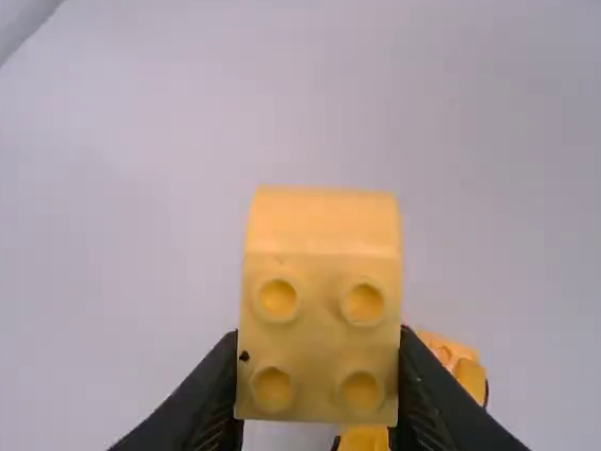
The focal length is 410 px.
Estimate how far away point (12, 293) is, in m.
0.256
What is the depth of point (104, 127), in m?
0.310
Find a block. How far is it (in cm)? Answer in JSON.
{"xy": [320, 326], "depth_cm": 8.1}
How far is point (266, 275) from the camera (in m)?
0.081
